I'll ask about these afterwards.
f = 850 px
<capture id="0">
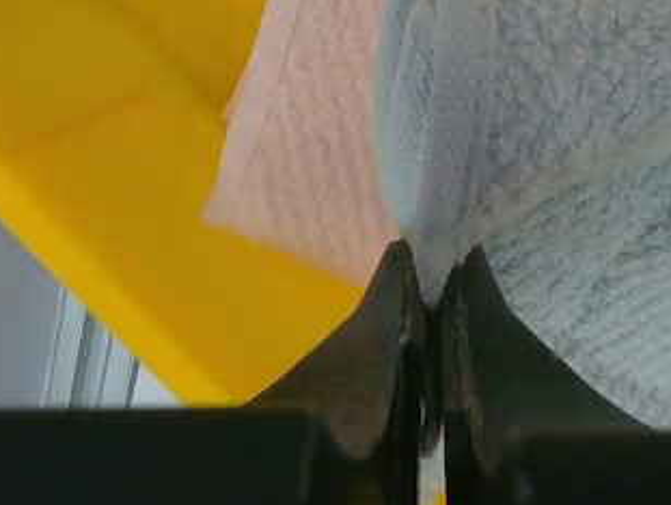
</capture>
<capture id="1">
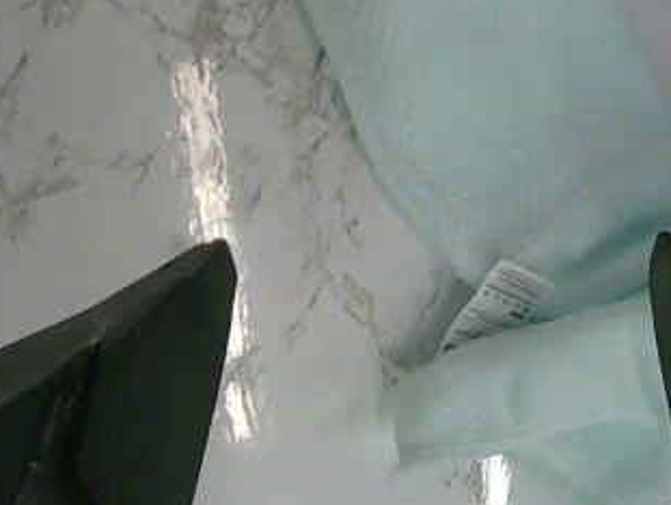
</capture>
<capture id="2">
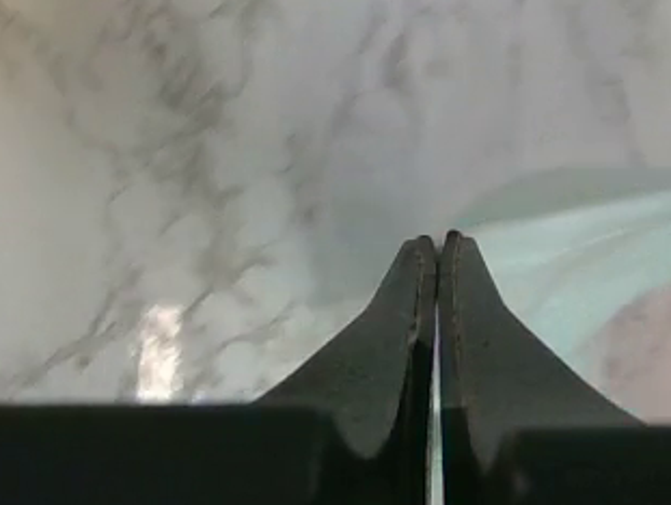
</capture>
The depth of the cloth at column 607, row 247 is 8.5 inches.
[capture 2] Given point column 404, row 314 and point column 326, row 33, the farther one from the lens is point column 326, row 33.
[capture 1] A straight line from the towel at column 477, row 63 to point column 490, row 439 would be 5.7 inches long.
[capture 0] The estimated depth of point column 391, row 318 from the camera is 4.2 inches.
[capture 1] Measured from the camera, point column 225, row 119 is 11.0 inches away.
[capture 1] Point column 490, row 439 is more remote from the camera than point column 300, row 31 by 1.9 inches.
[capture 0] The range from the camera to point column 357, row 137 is 7.4 inches.
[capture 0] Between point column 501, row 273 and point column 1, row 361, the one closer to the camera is point column 501, row 273.
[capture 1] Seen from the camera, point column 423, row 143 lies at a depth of 12.4 inches.
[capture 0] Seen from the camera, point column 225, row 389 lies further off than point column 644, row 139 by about 2.0 inches.
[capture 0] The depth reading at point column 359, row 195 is 7.6 inches.
